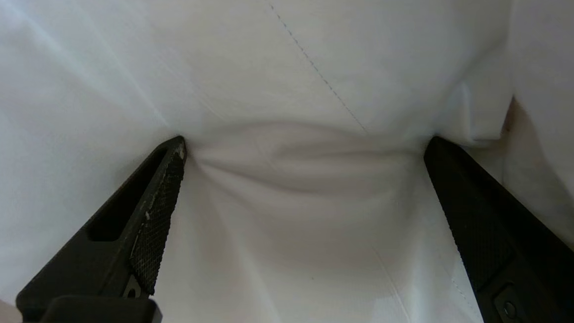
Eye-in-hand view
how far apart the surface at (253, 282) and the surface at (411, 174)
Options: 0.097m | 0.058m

0.097m

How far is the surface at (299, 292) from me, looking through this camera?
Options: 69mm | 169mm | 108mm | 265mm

169mm

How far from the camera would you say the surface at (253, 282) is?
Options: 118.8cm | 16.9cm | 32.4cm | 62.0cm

16.9cm

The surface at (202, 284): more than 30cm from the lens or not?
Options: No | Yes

No

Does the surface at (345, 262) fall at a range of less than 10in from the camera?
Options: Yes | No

Yes

